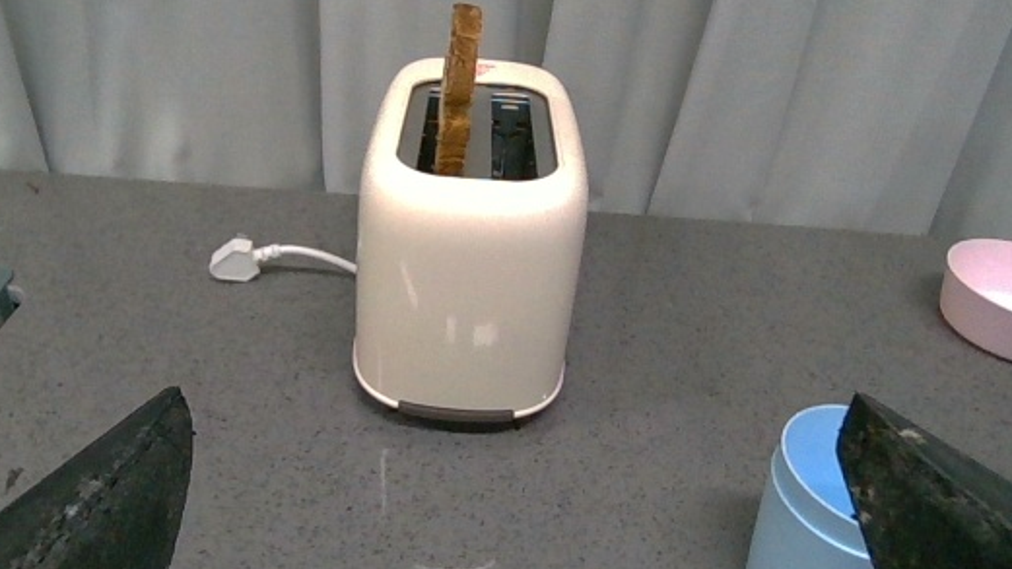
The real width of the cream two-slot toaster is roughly 12.5 centimetres.
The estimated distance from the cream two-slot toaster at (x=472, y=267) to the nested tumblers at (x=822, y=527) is 20.7 centimetres.
